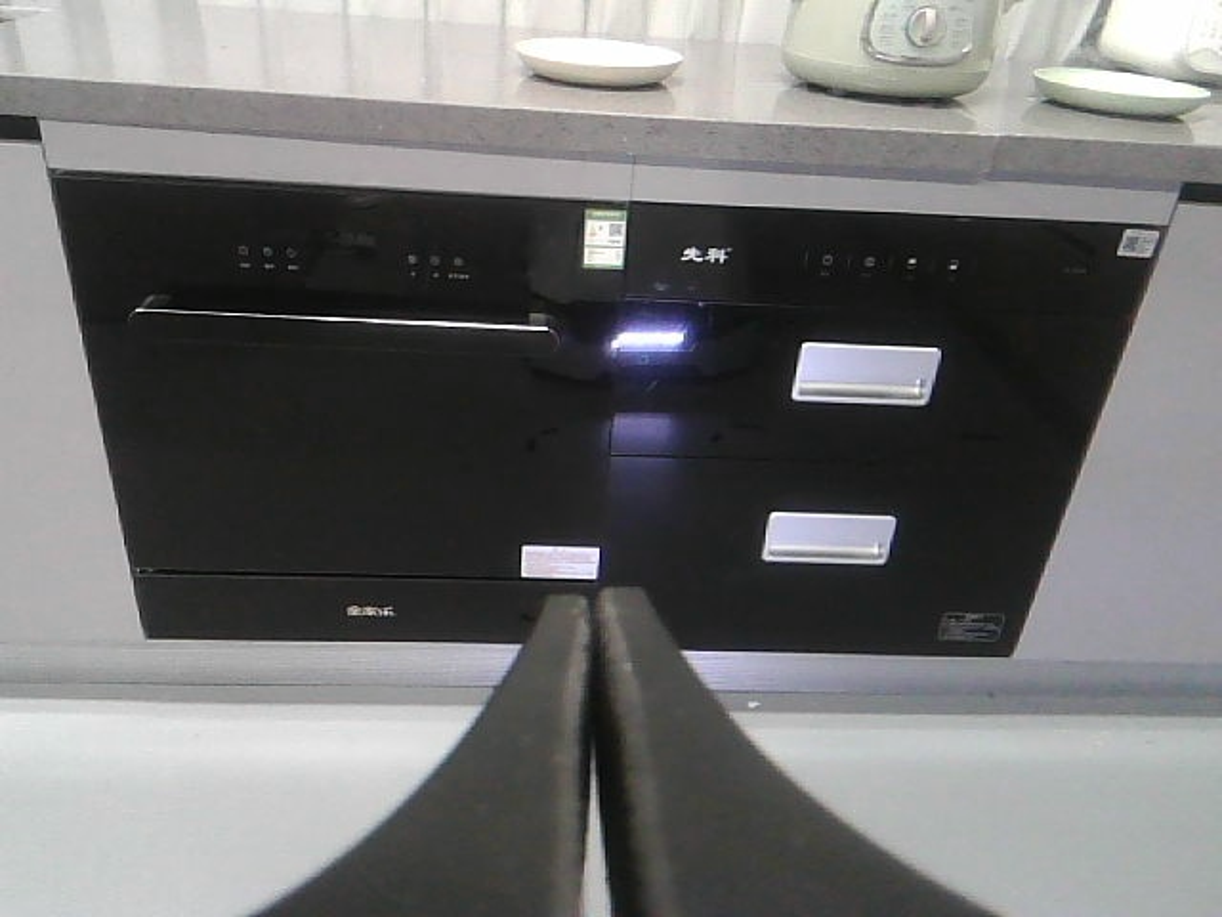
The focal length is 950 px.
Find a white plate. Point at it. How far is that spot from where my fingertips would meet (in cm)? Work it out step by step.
Where the fingertips would meet: at (588, 656), depth ≈ 12.0 cm
White plate: at (592, 67), depth ≈ 101.8 cm
Ahead = object depth − fingertip depth = 101.8 − 12.0 = 89.8 cm
Right of the fingertips ≈ 0.7 cm
Down from the fingertips ≈ -40.6 cm
Straight-line distance = √(ahead² + right² + down²) = √(89.8² + 0.7² + (-40.6)²) = 98.6 cm
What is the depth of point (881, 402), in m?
1.11
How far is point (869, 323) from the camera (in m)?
1.06
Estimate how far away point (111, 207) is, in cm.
95.7
